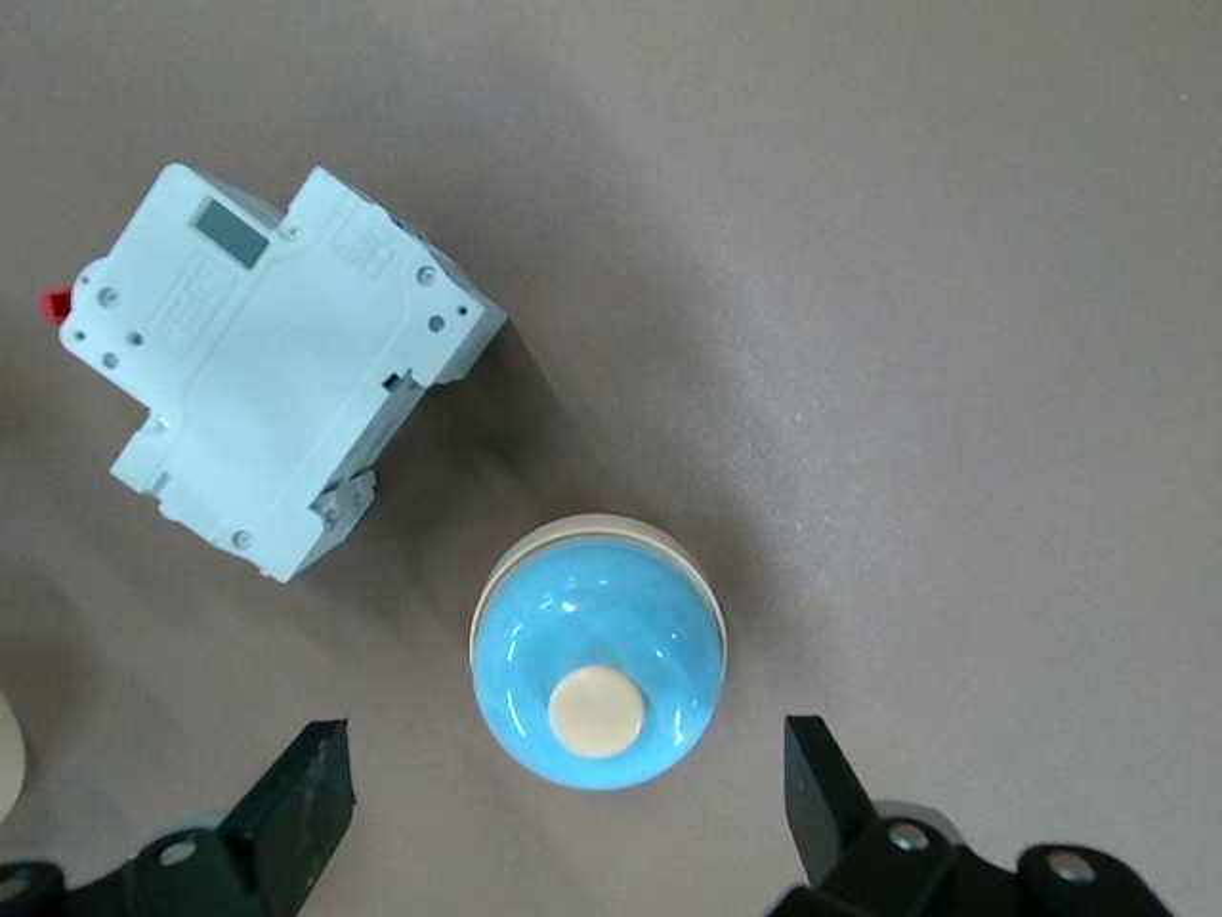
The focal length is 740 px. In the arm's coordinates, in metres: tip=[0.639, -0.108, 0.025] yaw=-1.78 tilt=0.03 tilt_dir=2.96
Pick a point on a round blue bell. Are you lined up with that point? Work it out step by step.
Round blue bell: at (598, 656)
Where the gripper would land: (566, 730)
Gap right in the picture ≈ 0.007 m
Gap up in the picture ≈ 0.019 m
Picture right, in the arm's axes = (cos(yaw), sin(yaw)) = (cos(-1.78), sin(-1.78)) = (-0.208, -0.978)
Picture up, in the arm's axes = (-sin(yaw), cos(yaw)) = (0.978, -0.208)
Move = gap right × picture right + gap up × picture up = 0.007 × (-0.208, -0.978) + 0.019 × (0.978, -0.208) = (0.017, -0.011) m
Target = tip + move = (0.639, -0.108) + (0.017, -0.011) = (0.656, -0.119) m
Distance to move = √(0.017² + (-0.011)²) = 0.02025 m
Lined up (within 0.02 m)? 0.02025 ≥ 0.02, so no
